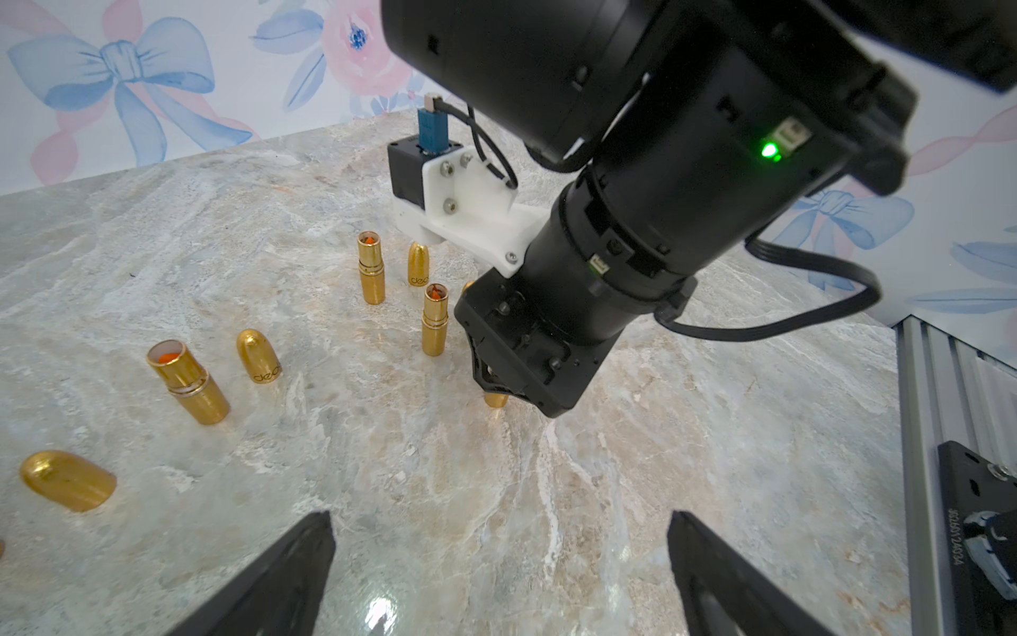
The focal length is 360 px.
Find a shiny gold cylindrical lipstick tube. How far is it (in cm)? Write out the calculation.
Location: (185, 376)
Edge pixels: (157, 344), (220, 420)
Apparent size = sqrt((220 - 157)**2 + (420 - 344)**2) = 99 px
Actual size ~ 5.8 cm
Distance = focal length * actual size / apparent size = 360 * 5.8 / 99 = 21.1 cm
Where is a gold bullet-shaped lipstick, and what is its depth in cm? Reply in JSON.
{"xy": [368, 244], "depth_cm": 26.7}
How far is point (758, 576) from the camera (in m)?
0.07
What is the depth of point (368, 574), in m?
0.19
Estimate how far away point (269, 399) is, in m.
0.24
